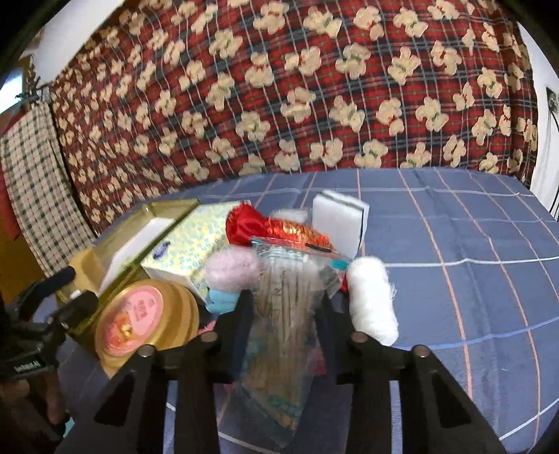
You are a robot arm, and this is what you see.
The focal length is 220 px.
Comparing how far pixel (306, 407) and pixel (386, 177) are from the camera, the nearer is pixel (306, 407).
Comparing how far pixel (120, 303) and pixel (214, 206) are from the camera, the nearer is pixel (120, 303).
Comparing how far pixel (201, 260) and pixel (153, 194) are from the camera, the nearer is pixel (201, 260).
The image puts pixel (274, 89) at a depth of 0.35 m.
